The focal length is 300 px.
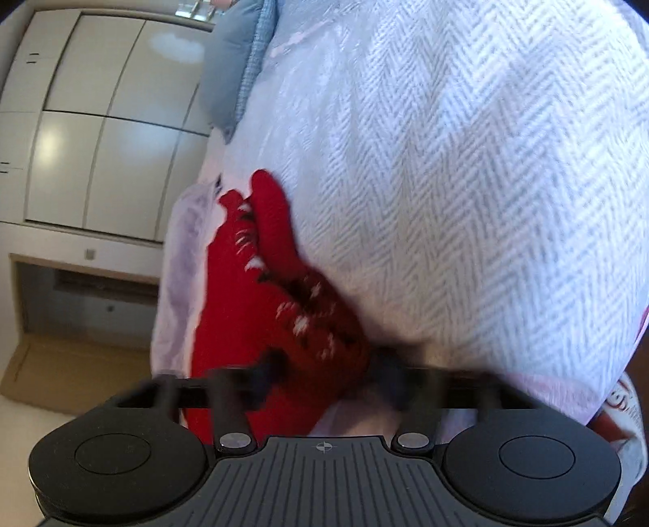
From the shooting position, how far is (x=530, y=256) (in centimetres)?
8.6

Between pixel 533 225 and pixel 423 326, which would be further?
pixel 423 326

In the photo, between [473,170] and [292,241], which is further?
[292,241]

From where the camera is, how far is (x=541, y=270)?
0.08 metres

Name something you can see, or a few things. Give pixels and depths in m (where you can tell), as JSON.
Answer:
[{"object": "blue pillow", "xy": [235, 61], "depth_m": 0.545}, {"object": "cardboard box", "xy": [60, 364]}, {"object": "white herringbone cover", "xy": [465, 182], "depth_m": 0.108}]

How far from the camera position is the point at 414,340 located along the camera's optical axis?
0.13 m

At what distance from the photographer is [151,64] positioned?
5.011 feet

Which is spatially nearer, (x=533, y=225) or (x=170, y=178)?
(x=533, y=225)

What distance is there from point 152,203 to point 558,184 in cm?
247.0

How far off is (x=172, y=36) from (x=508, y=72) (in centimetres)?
246.5

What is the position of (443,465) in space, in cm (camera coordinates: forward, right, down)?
(4.9, 2.5, 3.7)

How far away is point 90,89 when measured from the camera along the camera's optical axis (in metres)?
1.40

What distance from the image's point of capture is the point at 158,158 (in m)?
1.92

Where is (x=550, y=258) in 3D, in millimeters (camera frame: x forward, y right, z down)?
(81, 77, -7)

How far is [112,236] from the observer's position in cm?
200.7

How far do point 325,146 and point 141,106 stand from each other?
2.26 metres

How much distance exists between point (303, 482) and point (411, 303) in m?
0.10

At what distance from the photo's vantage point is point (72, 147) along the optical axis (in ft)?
5.05
